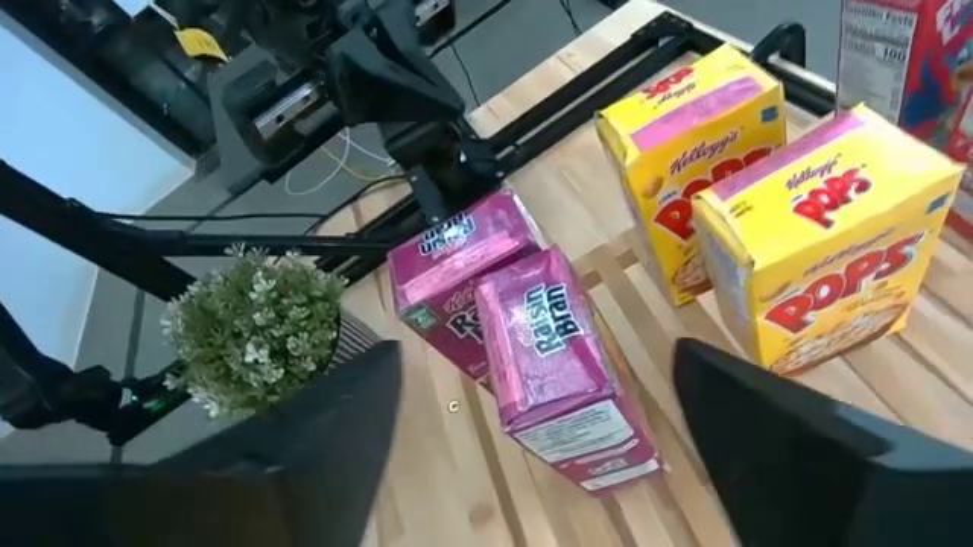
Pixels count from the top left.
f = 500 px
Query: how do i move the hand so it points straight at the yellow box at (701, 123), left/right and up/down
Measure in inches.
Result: 2.9 inches right and 1.7 inches up.
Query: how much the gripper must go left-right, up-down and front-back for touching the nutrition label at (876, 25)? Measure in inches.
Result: 6.0 inches right, 3.2 inches up and 5.4 inches forward.
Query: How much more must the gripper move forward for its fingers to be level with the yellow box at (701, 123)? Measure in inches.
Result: 4.5 inches.
